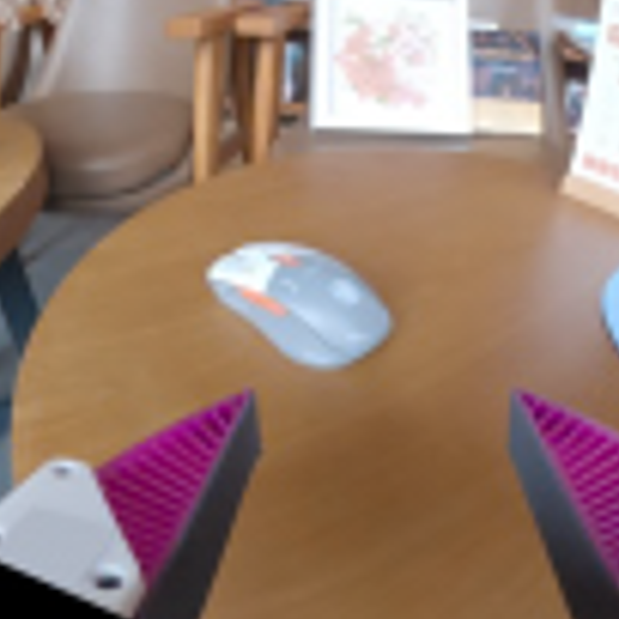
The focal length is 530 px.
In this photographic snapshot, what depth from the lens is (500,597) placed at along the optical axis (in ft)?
0.643

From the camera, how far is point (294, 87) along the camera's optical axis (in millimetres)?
1939

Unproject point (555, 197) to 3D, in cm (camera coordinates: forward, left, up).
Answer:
(49.0, -24.9, 10.8)

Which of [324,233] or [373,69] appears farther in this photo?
[373,69]

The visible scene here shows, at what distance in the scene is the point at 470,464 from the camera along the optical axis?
0.839 ft

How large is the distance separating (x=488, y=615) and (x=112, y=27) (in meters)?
1.259

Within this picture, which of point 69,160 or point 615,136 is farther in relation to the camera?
point 69,160

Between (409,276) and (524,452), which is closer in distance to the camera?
(524,452)

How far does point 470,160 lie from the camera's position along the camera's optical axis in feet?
1.833

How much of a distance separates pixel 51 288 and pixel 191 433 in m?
1.225

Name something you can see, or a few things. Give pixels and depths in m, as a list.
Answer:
- wooden bench (439, 464): 0.257 m

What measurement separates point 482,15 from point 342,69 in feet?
1.120

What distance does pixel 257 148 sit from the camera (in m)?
0.915

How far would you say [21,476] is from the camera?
0.237m

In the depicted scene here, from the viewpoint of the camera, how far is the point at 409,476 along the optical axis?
252mm

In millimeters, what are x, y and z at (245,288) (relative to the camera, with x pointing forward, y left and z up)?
(332, 40, 12)

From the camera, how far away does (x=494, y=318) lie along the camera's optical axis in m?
0.348

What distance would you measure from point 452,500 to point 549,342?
0.468 ft
